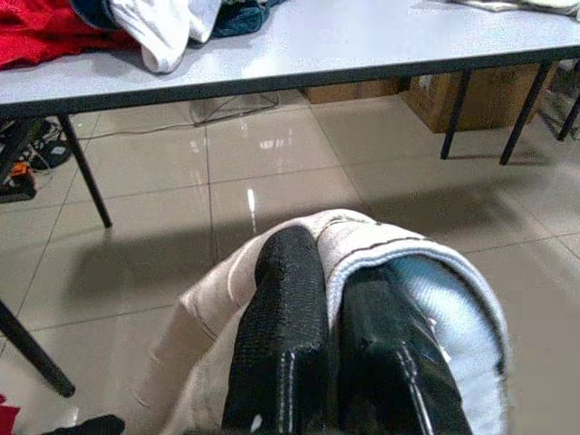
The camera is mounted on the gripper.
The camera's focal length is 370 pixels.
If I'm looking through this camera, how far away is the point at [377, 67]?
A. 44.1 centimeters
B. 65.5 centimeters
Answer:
A
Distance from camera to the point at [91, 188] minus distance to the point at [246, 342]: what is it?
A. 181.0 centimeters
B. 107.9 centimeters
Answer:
B
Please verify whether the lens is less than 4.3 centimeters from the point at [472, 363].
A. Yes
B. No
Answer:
B
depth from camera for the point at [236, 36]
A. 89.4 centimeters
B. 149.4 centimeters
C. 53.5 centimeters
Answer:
C
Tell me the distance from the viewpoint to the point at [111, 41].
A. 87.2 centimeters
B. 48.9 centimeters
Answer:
B
